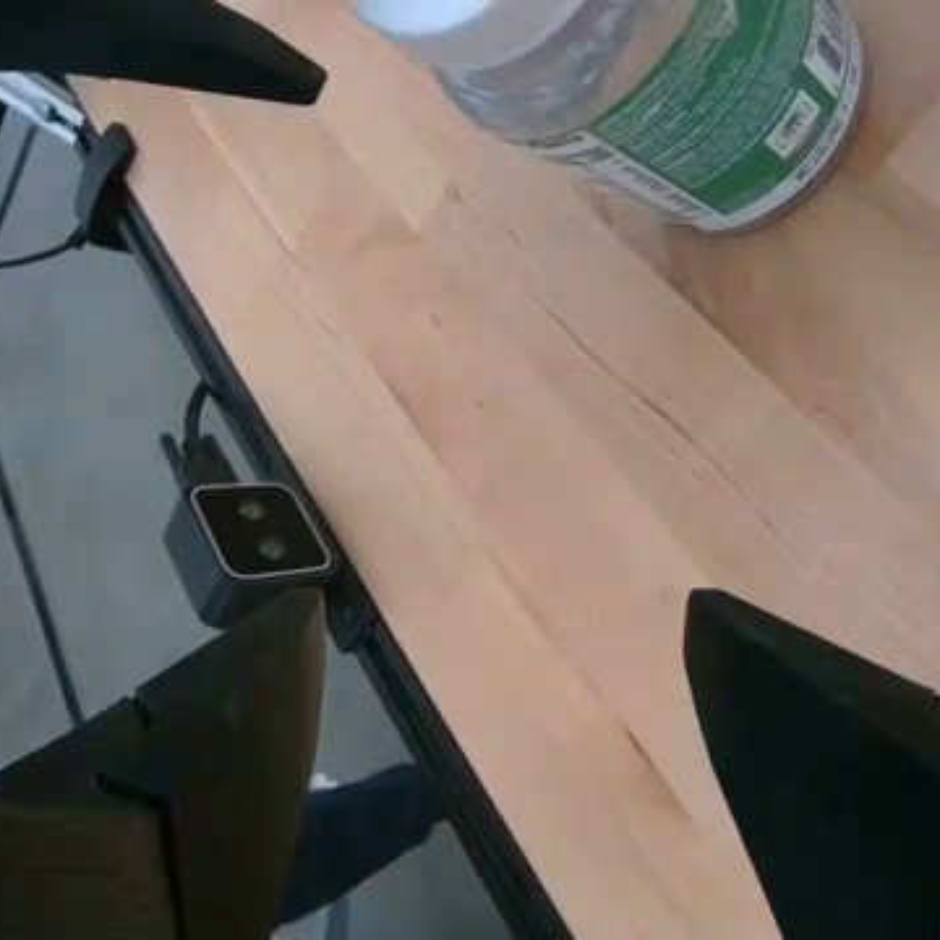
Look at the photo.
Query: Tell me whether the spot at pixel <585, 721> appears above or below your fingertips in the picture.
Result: below
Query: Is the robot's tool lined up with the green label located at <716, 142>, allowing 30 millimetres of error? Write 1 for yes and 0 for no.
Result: 0
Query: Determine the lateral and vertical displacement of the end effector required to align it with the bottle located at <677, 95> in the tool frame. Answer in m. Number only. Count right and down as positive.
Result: [0.033, -0.067]
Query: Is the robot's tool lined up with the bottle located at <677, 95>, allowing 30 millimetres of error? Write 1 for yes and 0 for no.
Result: 0
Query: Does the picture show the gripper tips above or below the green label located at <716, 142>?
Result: below
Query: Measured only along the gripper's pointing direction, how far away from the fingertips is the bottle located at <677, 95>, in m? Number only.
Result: 0.070
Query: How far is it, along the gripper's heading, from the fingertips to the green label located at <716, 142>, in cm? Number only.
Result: 8.3
